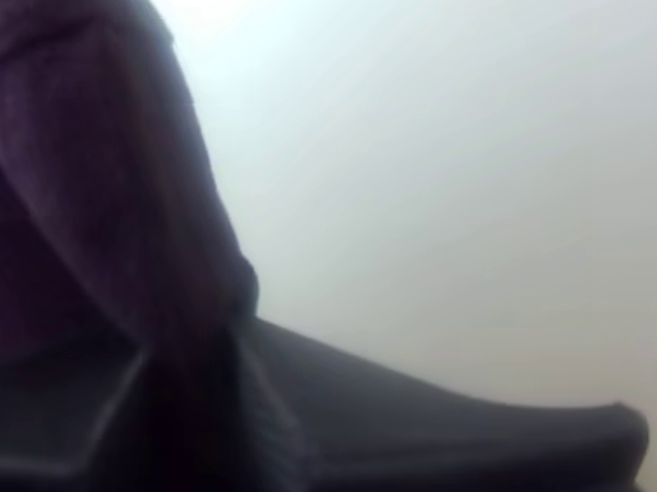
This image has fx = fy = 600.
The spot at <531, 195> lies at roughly 59.0 cm from the camera.
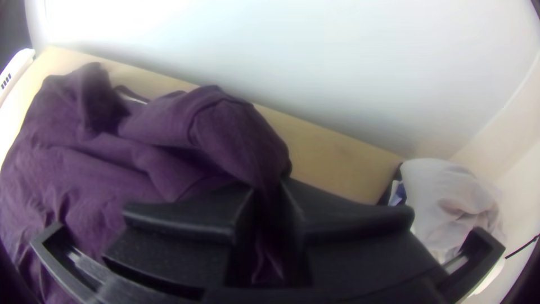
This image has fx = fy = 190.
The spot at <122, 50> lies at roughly 38.8 cm from the camera.
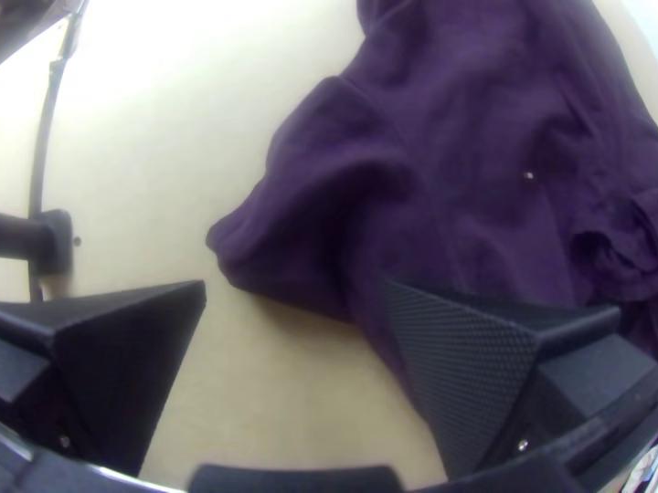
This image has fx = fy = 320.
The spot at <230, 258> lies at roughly 12.4 cm from the camera.
